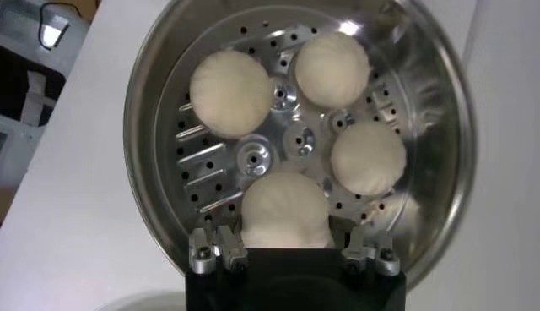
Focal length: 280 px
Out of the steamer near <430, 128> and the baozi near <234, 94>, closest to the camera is the baozi.
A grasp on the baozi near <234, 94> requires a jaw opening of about 0.073 meters.
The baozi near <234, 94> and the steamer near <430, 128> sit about 0.202 meters from each other.
